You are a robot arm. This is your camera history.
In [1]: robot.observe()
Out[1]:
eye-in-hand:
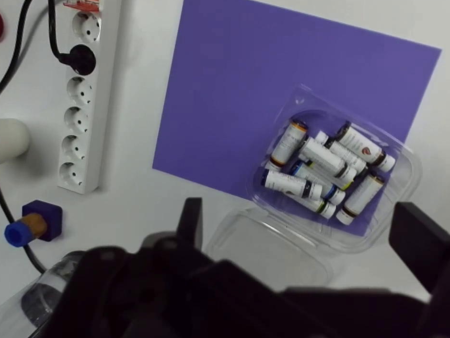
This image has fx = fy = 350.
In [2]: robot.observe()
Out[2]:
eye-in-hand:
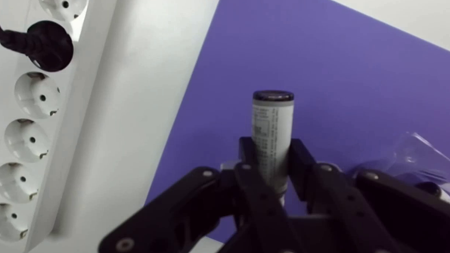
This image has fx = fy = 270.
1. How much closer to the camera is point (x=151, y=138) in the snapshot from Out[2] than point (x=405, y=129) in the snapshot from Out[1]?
17.8 centimeters
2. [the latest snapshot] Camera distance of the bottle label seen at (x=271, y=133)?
roughly 15.4 centimeters
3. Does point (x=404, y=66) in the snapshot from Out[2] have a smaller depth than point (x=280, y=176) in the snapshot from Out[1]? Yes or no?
yes
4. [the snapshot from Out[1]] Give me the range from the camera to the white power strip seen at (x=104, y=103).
roughly 51.9 centimeters
